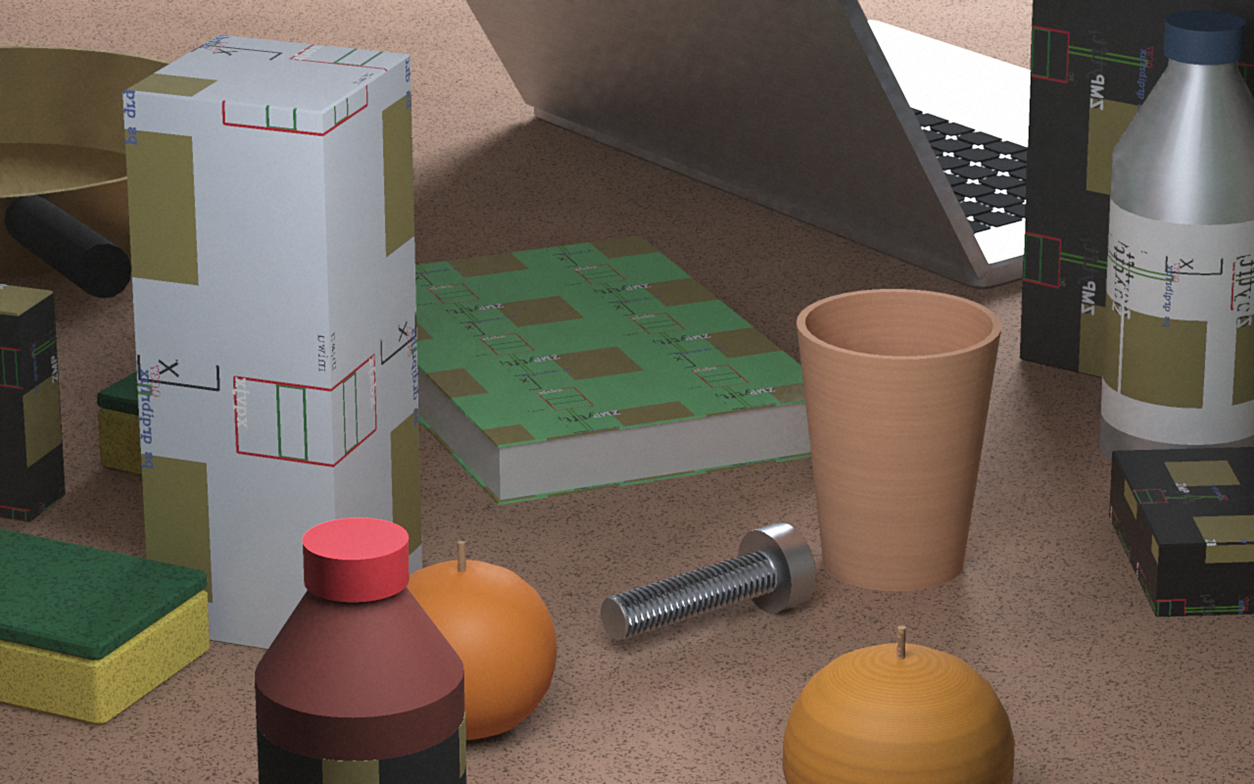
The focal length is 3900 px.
How far away does the cup at (896, 430) sit from the point where this was shot?
Approximately 1.37 metres
Does the bottle at (1183, 252) sit beyond the 3 metres mark from the camera? (yes/no)
No
Tell me the distance from the viewpoint to the box at (272, 312).
Approximately 1.31 metres
Estimate the camera's range to the bolt at (754, 575).
Approximately 1.37 metres
